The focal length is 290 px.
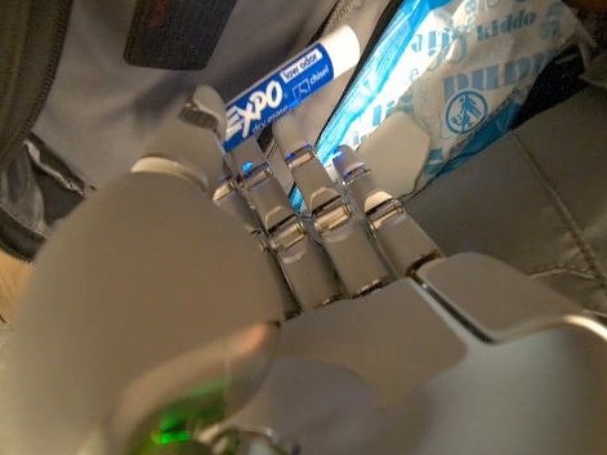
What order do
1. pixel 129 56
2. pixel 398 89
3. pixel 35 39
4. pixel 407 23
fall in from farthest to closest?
1. pixel 398 89
2. pixel 407 23
3. pixel 129 56
4. pixel 35 39

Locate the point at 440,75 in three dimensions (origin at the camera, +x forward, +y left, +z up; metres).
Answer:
(0.211, -0.101, 0.103)

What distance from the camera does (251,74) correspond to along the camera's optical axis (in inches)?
7.13

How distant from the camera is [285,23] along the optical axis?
16.6 centimetres

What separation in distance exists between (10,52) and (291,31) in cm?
12.9

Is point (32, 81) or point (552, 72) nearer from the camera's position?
point (32, 81)

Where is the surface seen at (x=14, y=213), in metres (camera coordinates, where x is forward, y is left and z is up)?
(0.141, 0.140, 0.006)

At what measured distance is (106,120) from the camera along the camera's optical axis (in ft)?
0.50

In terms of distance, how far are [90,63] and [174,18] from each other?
0.134ft

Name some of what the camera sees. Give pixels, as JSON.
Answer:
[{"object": "marker", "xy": [289, 81]}]

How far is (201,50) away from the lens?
0.15 meters

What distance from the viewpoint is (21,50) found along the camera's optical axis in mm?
100

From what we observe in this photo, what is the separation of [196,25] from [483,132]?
20.7cm

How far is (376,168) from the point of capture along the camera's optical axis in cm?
25.4

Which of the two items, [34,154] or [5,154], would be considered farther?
[34,154]

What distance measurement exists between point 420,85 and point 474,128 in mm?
50

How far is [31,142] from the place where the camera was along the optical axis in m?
0.15

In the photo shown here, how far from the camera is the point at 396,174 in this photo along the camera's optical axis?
0.25m
